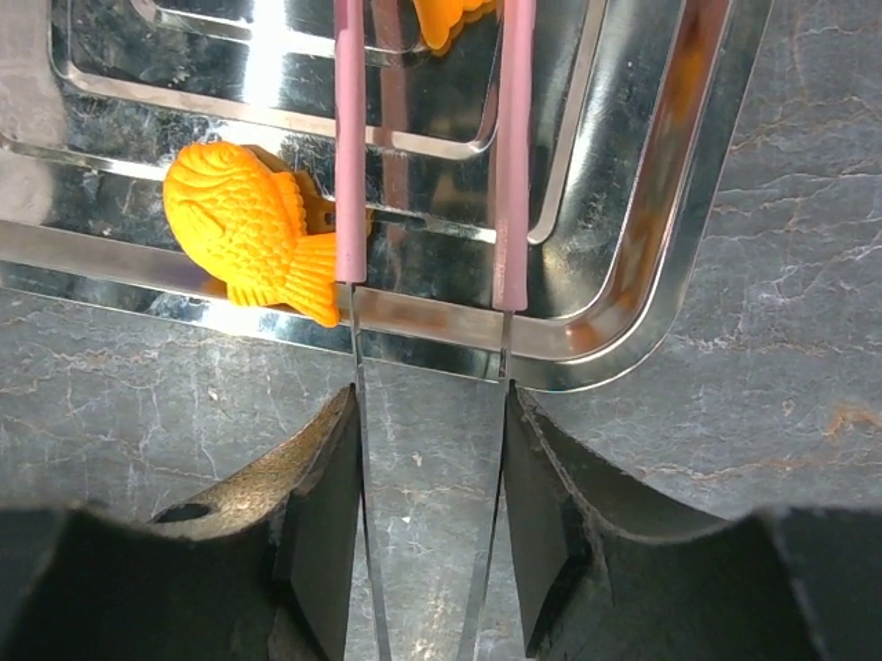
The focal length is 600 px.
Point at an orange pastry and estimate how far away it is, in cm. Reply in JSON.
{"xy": [234, 207], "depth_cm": 16.5}
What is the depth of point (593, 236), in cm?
18.0
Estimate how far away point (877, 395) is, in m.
0.191
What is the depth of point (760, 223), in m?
0.178
